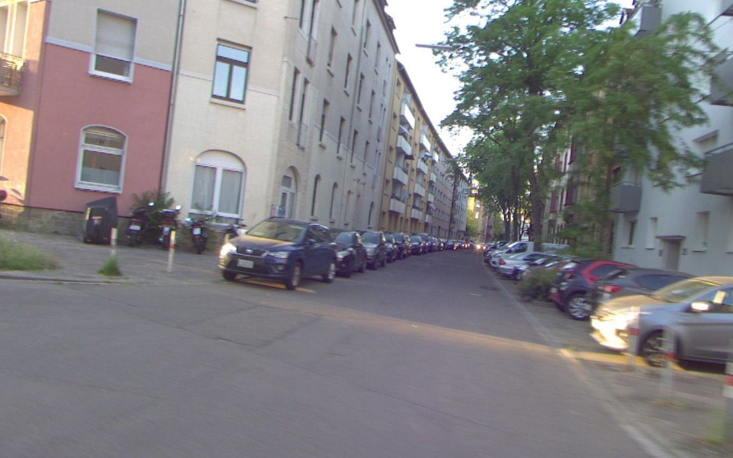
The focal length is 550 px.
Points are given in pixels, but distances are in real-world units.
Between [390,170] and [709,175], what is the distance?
1257 inches

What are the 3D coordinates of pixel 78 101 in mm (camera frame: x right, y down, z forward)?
(-8954, -3837, 18239)

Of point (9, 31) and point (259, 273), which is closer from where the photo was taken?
point (259, 273)

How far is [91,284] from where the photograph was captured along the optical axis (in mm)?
10468

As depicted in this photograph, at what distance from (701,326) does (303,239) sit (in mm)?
8510

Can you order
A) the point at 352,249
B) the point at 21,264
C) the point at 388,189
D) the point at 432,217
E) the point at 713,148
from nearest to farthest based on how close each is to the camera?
1. the point at 21,264
2. the point at 352,249
3. the point at 713,148
4. the point at 388,189
5. the point at 432,217

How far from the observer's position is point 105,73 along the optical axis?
2234 centimetres

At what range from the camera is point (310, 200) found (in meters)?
26.0

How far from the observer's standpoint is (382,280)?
18.3 m

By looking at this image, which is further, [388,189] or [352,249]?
[388,189]

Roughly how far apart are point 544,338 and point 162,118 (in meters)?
14.7

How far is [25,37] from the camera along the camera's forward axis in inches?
764

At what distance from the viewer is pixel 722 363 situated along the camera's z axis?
784 centimetres

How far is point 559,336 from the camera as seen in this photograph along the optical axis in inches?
412

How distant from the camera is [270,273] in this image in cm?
1197

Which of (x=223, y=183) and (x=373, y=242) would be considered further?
(x=373, y=242)

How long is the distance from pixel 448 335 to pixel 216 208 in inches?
521

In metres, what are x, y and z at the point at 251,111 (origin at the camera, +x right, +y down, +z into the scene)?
(-4.10, -4.08, 20.32)

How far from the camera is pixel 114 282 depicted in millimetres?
10943

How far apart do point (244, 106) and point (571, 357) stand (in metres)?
15.4

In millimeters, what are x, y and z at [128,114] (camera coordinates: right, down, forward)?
(-7678, -3592, 18758)

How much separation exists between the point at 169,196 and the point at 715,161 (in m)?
17.9

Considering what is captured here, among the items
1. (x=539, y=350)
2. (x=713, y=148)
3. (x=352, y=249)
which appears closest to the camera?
(x=539, y=350)
